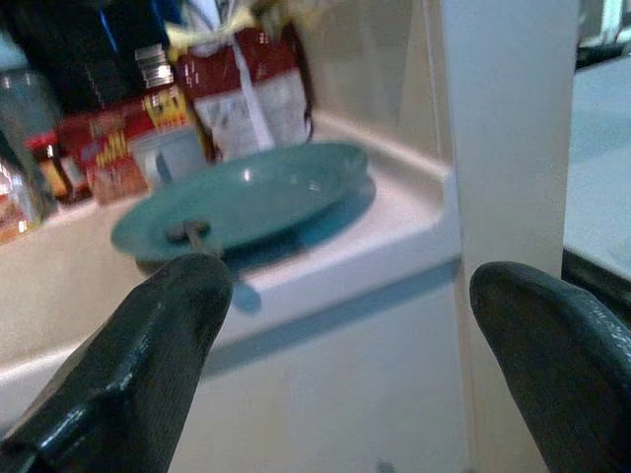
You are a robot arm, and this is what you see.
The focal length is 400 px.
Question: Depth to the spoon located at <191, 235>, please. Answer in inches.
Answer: I'd estimate 13.4 in.

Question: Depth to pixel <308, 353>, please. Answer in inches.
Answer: I'd estimate 12.1 in.

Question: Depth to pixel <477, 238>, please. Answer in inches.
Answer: I'd estimate 12.0 in.

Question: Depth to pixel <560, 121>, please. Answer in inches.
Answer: I'd estimate 11.0 in.

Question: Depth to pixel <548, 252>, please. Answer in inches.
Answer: I'd estimate 13.1 in.

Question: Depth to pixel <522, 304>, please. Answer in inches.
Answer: I'd estimate 3.2 in.

